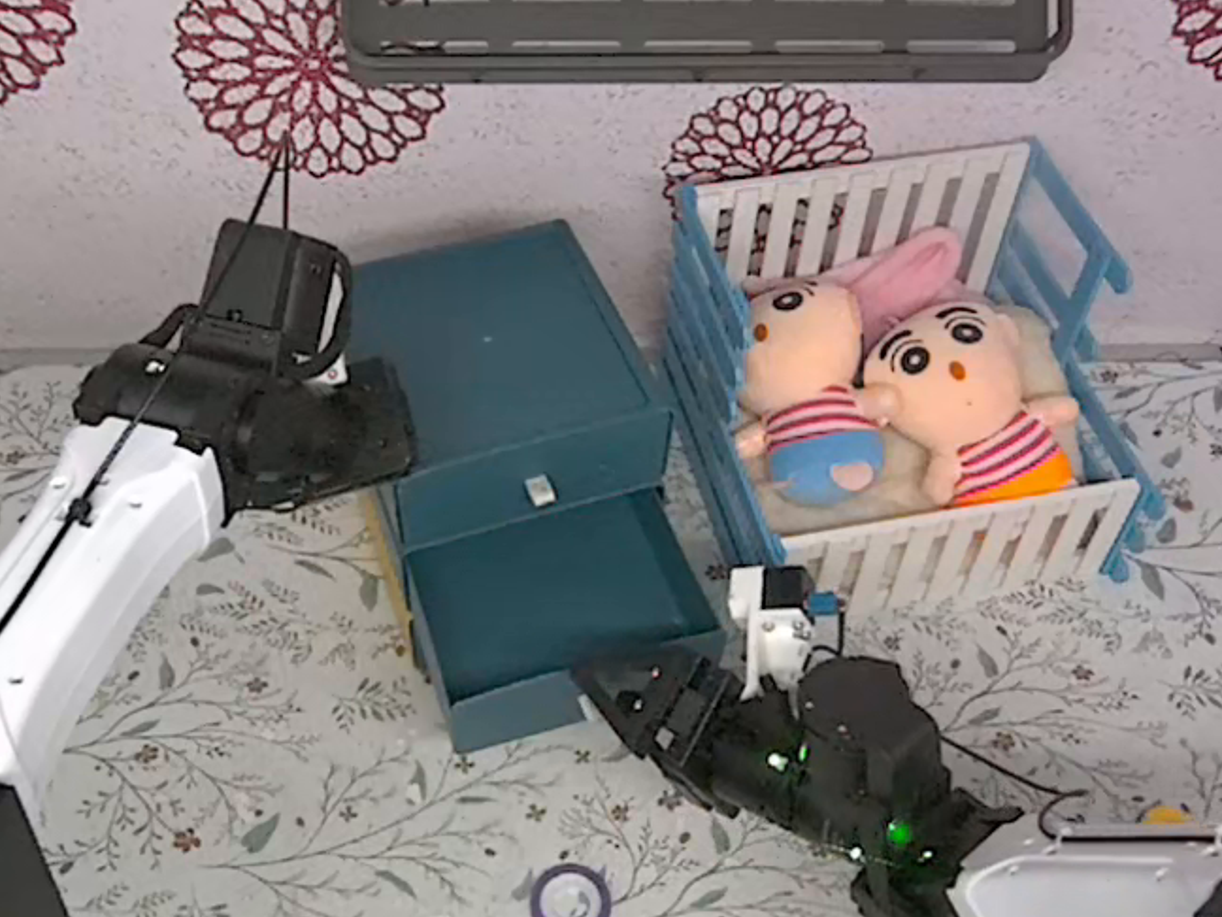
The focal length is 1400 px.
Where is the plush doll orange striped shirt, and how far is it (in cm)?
(951, 378), 102.0 cm
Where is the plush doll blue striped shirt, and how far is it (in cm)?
(828, 451), 103.8 cm
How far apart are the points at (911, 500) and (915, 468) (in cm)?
2.6
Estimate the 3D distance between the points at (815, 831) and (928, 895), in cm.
8.7
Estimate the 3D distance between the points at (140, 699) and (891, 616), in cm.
56.4
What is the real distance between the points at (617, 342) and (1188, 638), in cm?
49.9
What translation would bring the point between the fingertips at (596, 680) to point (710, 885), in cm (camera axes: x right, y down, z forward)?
7.8, 14.3, 5.4
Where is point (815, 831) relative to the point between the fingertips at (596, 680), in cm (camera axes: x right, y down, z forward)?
11.2, 6.6, -11.6
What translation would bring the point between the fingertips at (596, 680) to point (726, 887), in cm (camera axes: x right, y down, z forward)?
8.9, 14.5, 5.5
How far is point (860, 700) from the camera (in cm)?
70.6
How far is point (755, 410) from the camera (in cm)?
106.5
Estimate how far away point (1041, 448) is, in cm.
103.9
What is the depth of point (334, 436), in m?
0.752
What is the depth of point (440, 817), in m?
0.964
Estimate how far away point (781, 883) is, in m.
0.931
